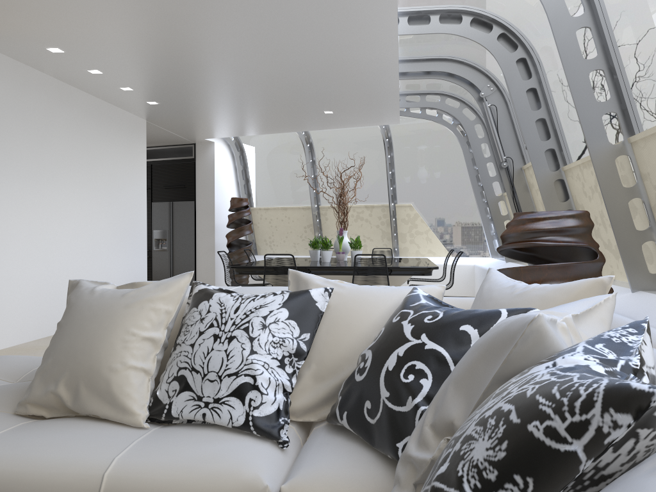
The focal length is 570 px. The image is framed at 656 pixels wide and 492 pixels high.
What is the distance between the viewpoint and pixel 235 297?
6.52ft

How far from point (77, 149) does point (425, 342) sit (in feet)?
21.1

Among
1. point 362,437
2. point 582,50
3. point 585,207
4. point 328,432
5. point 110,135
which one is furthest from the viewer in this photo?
point 110,135

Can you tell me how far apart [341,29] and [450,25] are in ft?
3.75

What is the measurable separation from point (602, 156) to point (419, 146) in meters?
6.56

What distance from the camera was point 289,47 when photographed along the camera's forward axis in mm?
5418

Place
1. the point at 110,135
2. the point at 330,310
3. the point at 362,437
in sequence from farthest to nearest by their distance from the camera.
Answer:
the point at 110,135, the point at 330,310, the point at 362,437

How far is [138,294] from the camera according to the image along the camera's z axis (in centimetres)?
201

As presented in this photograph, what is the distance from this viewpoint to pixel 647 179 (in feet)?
11.9

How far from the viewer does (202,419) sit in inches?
69.3

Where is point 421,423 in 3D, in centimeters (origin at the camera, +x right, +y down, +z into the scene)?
(21, 39, 126)

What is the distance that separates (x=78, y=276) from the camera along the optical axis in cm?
689

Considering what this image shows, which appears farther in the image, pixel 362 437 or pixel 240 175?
pixel 240 175

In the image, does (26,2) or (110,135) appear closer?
(26,2)

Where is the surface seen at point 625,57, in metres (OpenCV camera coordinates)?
(1.87, -1.18, 3.57)

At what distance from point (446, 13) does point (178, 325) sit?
441 centimetres

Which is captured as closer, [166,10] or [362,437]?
[362,437]

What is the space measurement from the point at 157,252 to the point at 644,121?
9.36 m

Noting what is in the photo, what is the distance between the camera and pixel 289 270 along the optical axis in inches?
87.2

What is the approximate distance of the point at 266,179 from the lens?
1150cm

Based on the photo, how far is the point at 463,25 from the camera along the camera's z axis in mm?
5364

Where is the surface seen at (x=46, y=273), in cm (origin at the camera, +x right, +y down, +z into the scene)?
(-311, 30, 627)

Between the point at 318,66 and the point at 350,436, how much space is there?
4985 mm
